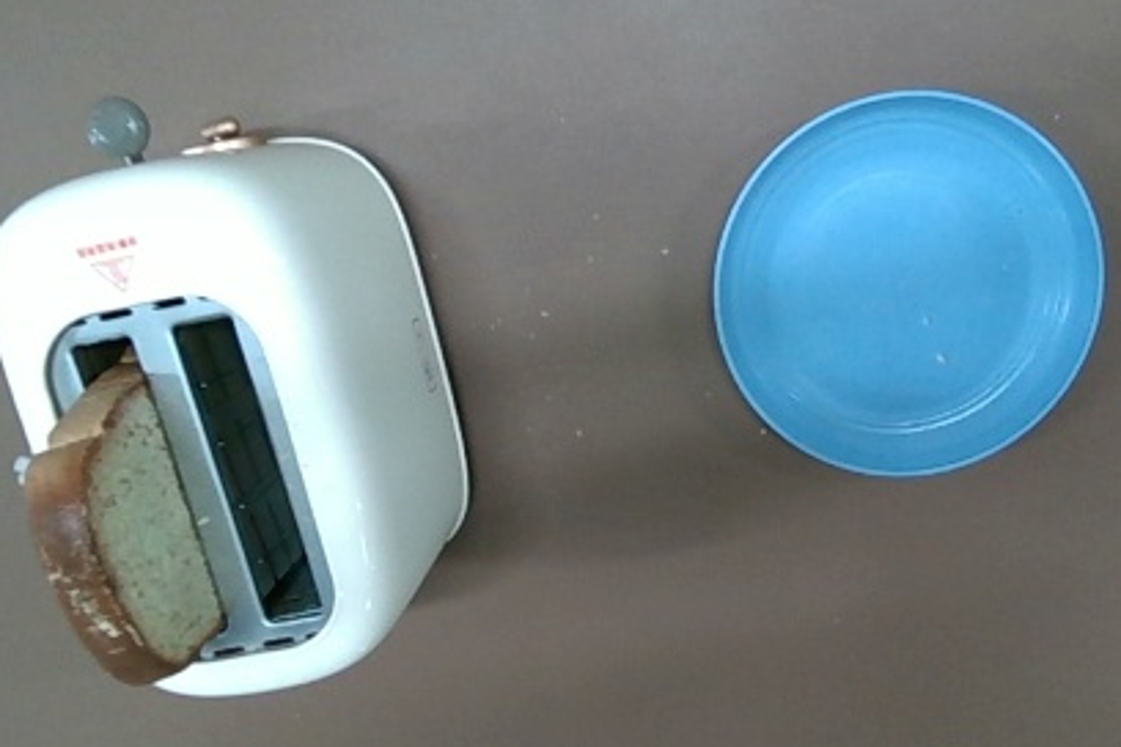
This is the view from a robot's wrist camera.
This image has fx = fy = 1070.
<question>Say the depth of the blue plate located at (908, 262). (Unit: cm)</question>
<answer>55.2</answer>
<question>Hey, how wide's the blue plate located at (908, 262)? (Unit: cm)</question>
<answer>19.7</answer>
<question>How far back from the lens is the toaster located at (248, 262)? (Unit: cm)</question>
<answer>40.1</answer>
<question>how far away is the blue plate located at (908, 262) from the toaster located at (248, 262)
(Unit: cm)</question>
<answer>31.9</answer>
